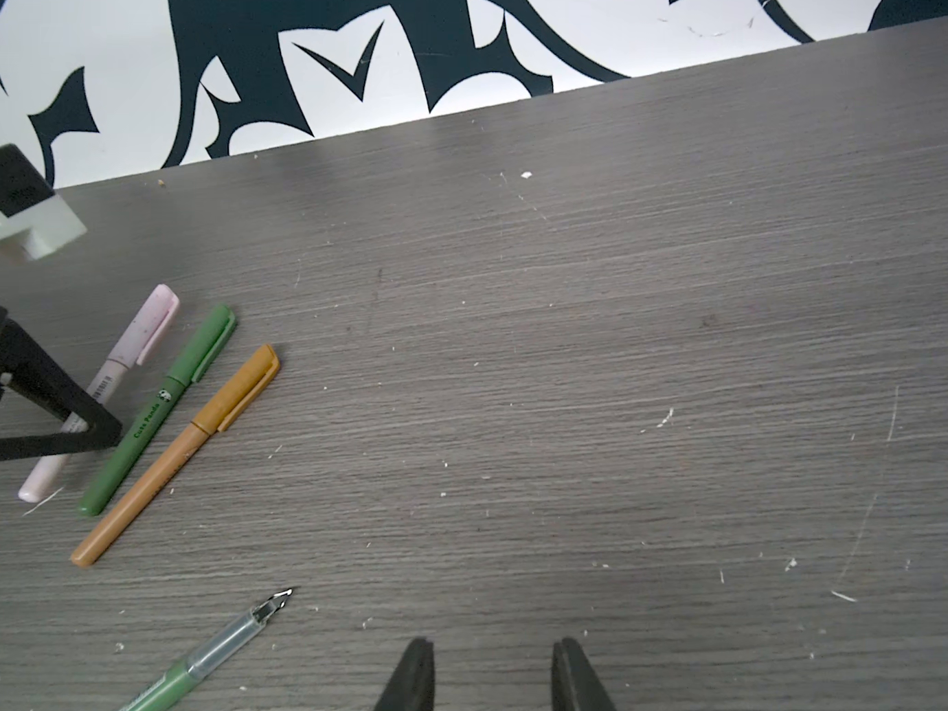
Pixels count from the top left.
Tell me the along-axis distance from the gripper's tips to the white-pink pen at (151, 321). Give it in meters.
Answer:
0.240 metres
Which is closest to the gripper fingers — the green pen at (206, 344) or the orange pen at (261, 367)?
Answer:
the orange pen
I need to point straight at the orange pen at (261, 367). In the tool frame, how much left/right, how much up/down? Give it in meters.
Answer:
left by 0.136 metres / down by 0.021 metres
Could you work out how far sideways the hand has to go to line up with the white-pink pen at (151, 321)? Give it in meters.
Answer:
left by 0.228 metres
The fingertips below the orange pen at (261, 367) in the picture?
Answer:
yes
